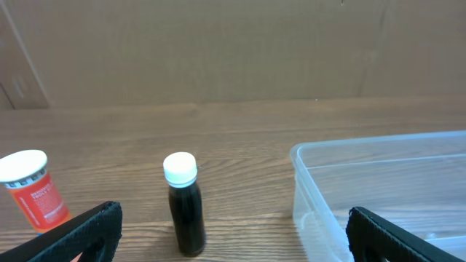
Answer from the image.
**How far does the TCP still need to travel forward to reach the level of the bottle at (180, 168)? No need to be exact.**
10 centimeters.

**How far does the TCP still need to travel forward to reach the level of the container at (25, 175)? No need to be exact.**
7 centimeters.

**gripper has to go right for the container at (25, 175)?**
No.

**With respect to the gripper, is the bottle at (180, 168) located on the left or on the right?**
Left.

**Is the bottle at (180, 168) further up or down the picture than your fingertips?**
Up.

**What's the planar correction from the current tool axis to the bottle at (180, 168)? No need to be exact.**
Left 5 centimeters; down 5 centimeters.

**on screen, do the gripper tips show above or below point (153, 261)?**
Above.

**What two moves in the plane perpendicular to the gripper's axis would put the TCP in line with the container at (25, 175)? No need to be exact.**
Left 15 centimeters; down 3 centimeters.

